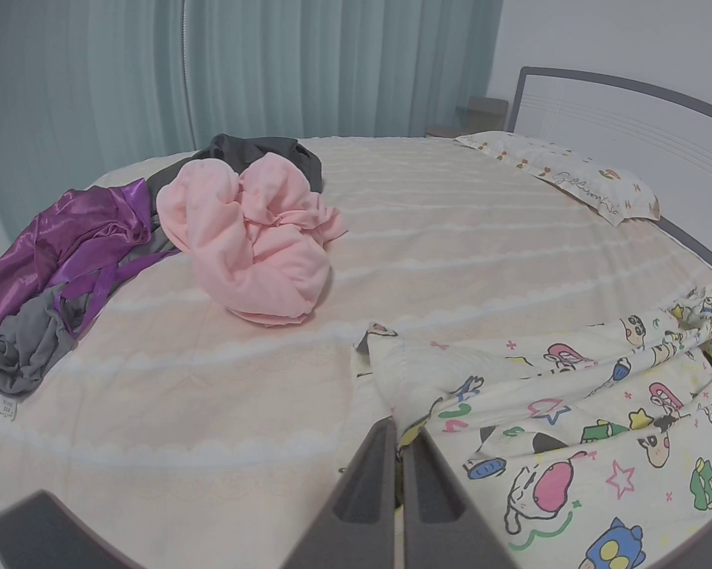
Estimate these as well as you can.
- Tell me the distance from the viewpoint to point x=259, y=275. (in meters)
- About 0.182 m from the camera.
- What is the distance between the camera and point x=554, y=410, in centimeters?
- It's about 12.0 cm away.
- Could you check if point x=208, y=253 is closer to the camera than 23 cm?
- yep
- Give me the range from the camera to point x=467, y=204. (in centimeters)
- That's 41.5 cm.
